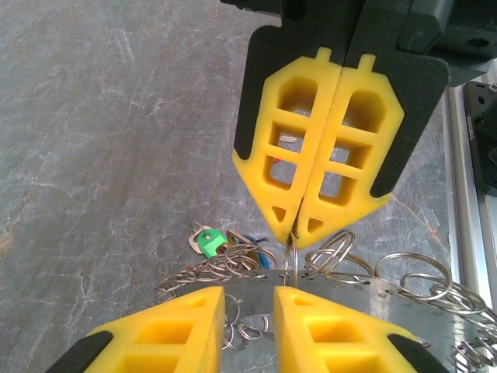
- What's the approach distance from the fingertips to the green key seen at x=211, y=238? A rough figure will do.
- 0.14 m
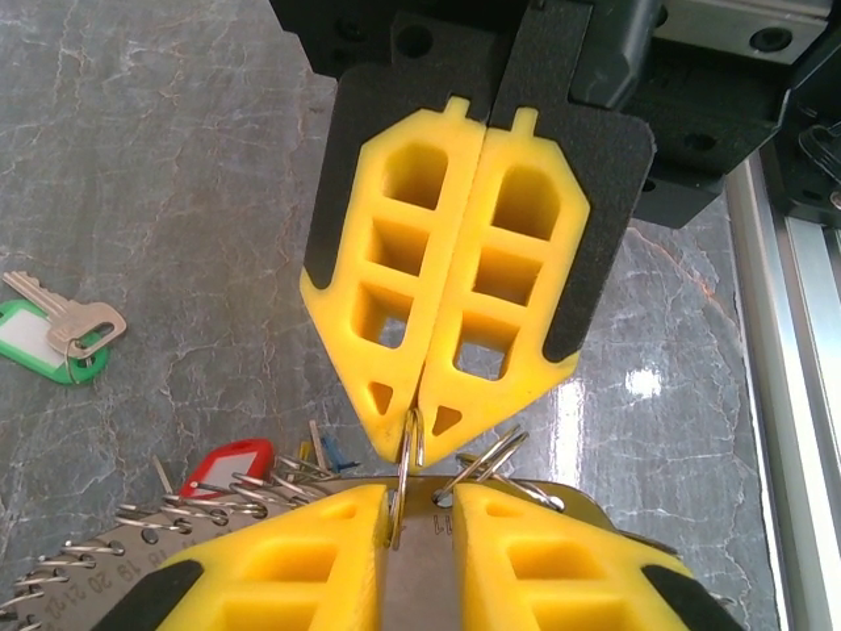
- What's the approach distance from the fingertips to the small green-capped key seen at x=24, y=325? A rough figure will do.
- 0.10 m
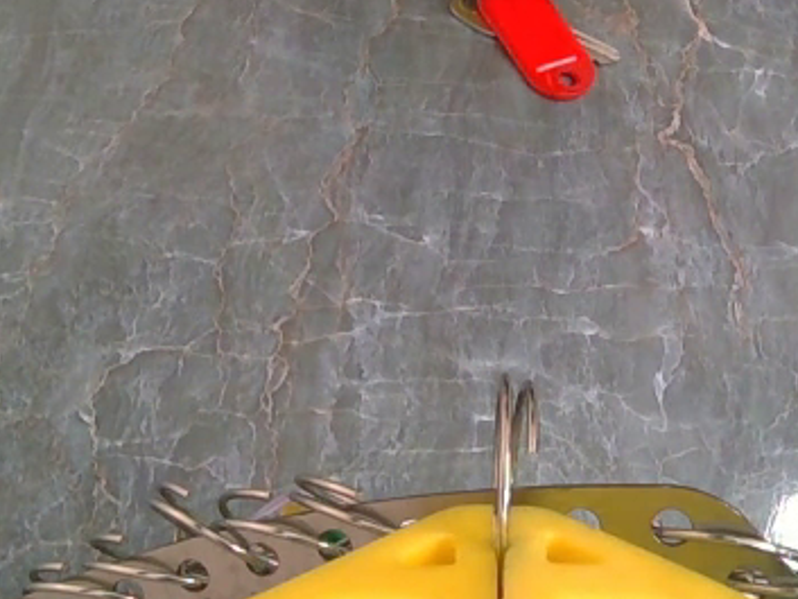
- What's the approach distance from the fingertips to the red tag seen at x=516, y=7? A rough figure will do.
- 0.20 m
